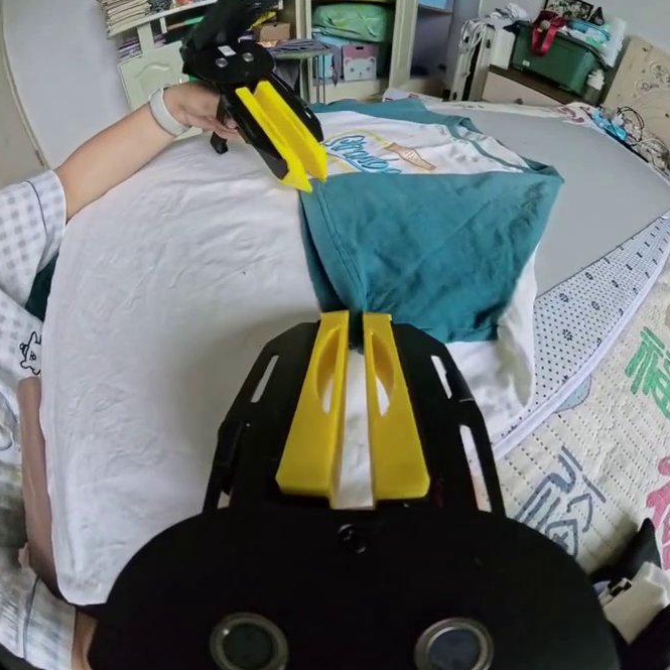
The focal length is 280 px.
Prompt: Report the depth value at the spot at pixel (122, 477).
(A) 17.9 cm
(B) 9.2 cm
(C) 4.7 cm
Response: A

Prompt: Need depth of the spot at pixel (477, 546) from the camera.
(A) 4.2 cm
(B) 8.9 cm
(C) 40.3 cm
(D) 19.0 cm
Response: A

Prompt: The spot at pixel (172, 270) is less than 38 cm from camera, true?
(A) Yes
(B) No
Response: A

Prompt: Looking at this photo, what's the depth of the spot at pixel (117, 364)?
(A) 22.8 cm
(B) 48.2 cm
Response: A

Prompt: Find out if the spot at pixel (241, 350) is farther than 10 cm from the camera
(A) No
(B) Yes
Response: B

